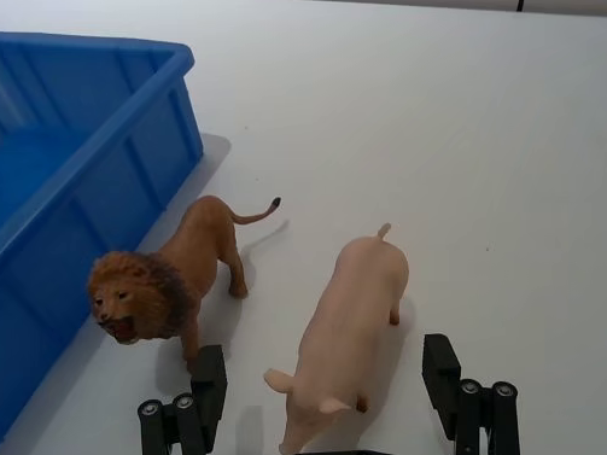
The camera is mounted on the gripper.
Input: What depth does the camera see the spot at (71, 13) at? Measure in centimetres. No need to be exact. Answer in a sentence.
Output: Looking through the camera, the spot at (71, 13) is about 51 cm away.
Input: the depth at the spot at (231, 205)? Measure in centimetres. No need to be exact. Answer in a sentence.
Output: The spot at (231, 205) sits 29 cm from the camera.
Input: Which is closer: the spot at (171, 351), the spot at (144, 296)? Answer in a sentence.
Output: Of the two, the spot at (171, 351) and the spot at (144, 296), the one nearest the camera is the spot at (144, 296).
Input: how far away is the spot at (234, 357) from the camera in this shot
Measure in centimetres. No need to be exact. Answer in a sentence.
Output: In this image, the depth of the spot at (234, 357) is roughly 22 cm.
Input: I'm checking: the spot at (426, 12) further than 30 cm from the camera? (yes/no)
Output: Yes
Input: The spot at (426, 12) from the spot at (234, 357), distance? Measure in centimetres. No need to be exact. Answer in a sentence.
Output: The distance of the spot at (426, 12) from the spot at (234, 357) is about 36 cm.
Input: What's the range from the camera to the spot at (186, 276)? Measure in centimetres. No need to be exact. Answer in a sentence.
Output: The camera sees the spot at (186, 276) at a depth of 19 cm.
